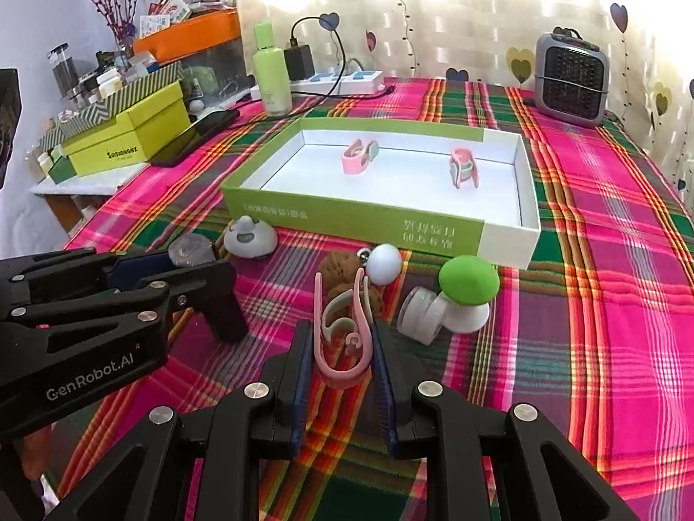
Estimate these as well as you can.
Starting at the middle of the photo, does the path to the pink clip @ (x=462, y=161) head away from or towards the right border?
1: towards
2: away from
1
In a coordinate system for this image where y increases upward, would the white ball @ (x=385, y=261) get a lower y value than the pink clip?
1: no
2: yes
2
If this photo were flipped top-to-bottom, on which side of centre would the pink clip be: right or left?
1: right
2: left
1
